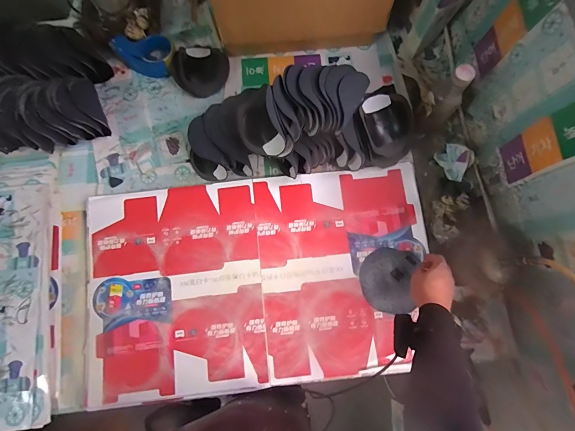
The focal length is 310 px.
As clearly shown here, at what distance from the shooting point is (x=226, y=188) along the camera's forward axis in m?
0.759

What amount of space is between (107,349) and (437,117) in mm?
931

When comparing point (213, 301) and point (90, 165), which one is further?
point (90, 165)

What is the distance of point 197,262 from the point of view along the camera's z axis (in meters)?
0.729

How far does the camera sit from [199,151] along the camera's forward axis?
69.5cm

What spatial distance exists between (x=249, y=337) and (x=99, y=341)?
13.23 inches

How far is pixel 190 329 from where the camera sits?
2.289ft

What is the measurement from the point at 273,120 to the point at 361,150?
228 millimetres

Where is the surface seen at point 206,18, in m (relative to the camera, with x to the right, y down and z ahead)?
(-0.237, -0.577, 0.912)

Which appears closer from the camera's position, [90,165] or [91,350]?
[91,350]

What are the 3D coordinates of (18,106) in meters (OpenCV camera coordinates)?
(-0.630, -0.254, 0.726)

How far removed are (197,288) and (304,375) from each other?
0.305 meters

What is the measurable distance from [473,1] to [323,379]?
0.955m

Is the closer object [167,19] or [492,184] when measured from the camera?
[492,184]

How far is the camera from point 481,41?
0.744m

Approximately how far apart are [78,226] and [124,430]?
3.025ft

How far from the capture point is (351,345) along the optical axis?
2.257ft

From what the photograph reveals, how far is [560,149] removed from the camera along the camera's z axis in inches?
21.84

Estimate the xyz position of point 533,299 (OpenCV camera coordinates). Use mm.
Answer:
(533, 182, 673)

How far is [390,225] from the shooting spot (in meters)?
0.749

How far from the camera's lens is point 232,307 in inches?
27.62
